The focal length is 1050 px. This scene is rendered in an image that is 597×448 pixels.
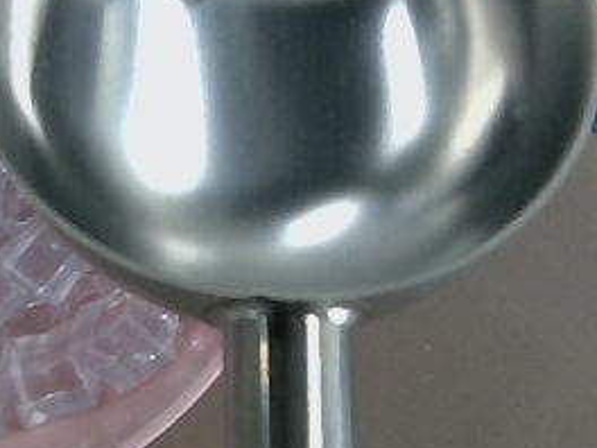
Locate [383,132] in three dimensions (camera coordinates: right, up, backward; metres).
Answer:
(0.012, 0.013, -0.152)

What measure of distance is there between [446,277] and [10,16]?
75 millimetres

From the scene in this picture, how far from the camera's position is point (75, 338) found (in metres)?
0.31

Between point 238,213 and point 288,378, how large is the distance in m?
0.04

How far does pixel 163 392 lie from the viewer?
269 mm

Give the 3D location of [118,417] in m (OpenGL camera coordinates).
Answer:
(-0.048, -0.051, -0.276)

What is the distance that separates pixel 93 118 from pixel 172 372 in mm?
141

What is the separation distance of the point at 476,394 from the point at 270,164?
235mm

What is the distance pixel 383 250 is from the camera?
0.14 meters

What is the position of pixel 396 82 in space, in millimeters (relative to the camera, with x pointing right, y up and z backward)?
(14, 21, -155)

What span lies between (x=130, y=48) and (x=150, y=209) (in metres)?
0.03

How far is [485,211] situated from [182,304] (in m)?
0.04

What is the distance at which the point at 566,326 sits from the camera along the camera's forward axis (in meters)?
0.38

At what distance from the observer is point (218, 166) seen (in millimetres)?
150

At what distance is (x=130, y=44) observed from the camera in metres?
0.16

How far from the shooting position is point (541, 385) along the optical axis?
0.37m

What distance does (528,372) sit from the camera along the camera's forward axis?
0.37m

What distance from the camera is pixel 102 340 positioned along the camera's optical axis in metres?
0.31
